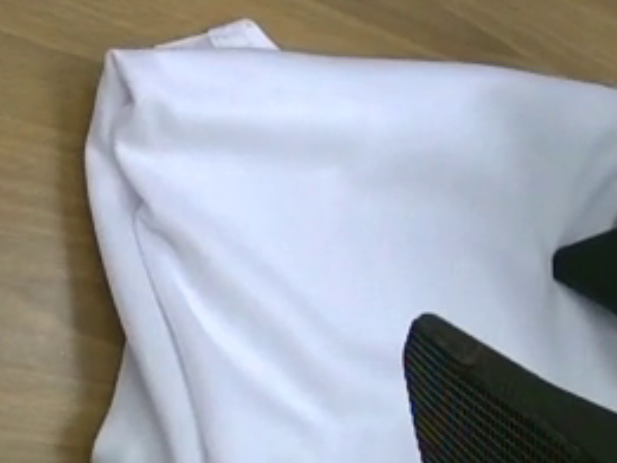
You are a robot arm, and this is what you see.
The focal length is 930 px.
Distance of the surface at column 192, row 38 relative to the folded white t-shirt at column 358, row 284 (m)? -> 0.102 m.
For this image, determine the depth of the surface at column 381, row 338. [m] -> 0.323 m.
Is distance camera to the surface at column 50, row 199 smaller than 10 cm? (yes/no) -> No.
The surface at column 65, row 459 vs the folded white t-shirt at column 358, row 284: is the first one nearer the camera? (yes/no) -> Yes.
